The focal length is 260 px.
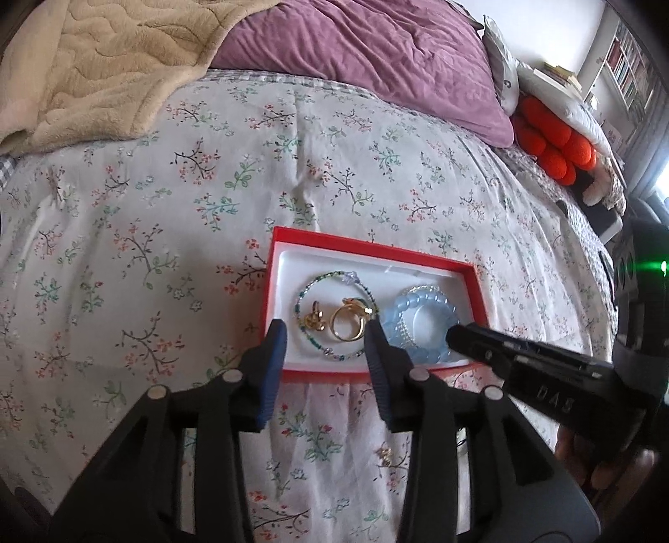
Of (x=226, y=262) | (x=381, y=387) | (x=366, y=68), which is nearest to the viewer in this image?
(x=381, y=387)

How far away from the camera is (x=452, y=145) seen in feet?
1.232

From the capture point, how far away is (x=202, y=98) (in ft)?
0.871

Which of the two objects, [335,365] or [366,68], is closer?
[335,365]

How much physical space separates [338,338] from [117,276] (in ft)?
0.612

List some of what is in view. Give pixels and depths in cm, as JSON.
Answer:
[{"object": "floral bedspread", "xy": [335, 166], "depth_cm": 27.6}]

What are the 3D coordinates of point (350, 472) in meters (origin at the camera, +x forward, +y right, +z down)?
(0.141, 0.019, 0.152)

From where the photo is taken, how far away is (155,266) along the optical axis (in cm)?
17.8

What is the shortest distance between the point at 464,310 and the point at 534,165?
0.727 meters

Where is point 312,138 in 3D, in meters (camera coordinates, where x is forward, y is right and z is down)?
(0.275, -0.014, -0.146)

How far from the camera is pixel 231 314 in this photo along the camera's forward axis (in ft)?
0.588

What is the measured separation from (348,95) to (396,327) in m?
0.370

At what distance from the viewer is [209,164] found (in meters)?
0.243

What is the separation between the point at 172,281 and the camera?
7.00 inches

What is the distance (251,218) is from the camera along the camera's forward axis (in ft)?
0.748

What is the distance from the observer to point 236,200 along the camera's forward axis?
0.238 meters

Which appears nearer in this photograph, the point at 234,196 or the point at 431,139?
the point at 234,196

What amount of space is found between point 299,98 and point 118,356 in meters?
0.363
